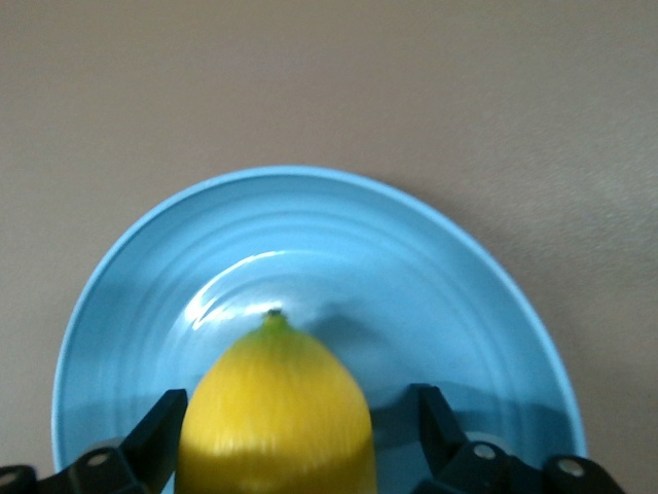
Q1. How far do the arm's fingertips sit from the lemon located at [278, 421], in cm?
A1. 5.5 cm in a straight line.

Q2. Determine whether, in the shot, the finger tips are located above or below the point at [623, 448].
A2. The finger tips appear above the point at [623, 448] in the shot.

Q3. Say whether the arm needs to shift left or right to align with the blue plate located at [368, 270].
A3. That's right.

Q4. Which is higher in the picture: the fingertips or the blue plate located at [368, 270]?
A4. In the picture, the blue plate located at [368, 270] appears higher than the fingertips.

